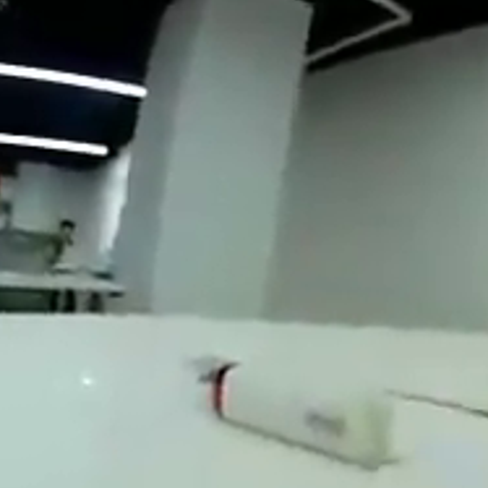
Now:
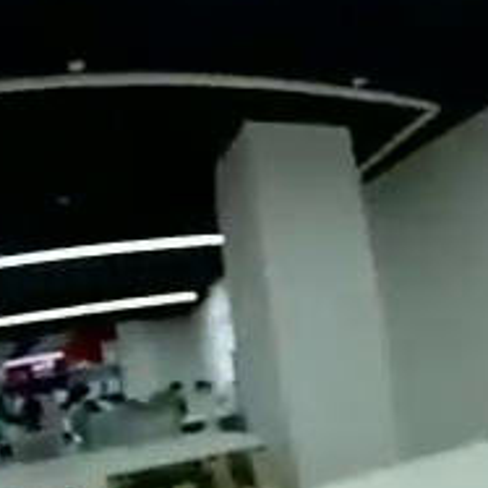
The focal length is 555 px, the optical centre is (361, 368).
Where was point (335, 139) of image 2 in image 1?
[295, 15]
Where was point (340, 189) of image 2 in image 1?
[280, 67]
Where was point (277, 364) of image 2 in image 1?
[161, 215]
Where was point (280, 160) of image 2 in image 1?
[232, 19]
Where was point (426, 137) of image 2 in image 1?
[387, 43]
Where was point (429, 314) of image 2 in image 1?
[332, 217]
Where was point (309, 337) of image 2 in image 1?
[202, 197]
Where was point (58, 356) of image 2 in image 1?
out of view
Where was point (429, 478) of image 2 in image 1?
[286, 332]
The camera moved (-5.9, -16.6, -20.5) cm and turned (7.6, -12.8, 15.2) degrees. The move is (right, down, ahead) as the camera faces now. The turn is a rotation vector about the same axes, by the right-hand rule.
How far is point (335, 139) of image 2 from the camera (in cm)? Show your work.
In image 1: (295, 15)
Lens distortion: too large to triangulate
Estimated depth ≈ 311.7 cm
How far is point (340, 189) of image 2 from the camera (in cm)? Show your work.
In image 1: (280, 67)
Lens distortion: too large to triangulate
Estimated depth ≈ 310.8 cm
